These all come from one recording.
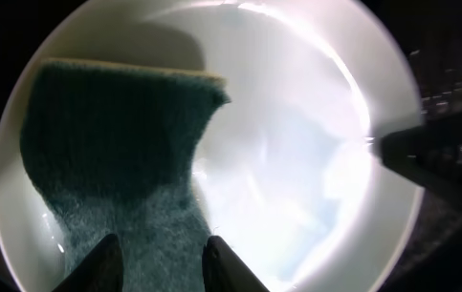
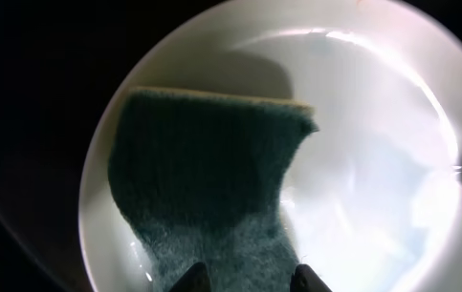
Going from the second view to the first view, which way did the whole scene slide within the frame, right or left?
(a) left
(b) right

(a)

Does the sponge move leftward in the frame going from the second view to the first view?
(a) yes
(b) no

(a)

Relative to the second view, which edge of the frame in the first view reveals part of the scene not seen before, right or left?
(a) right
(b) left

(a)

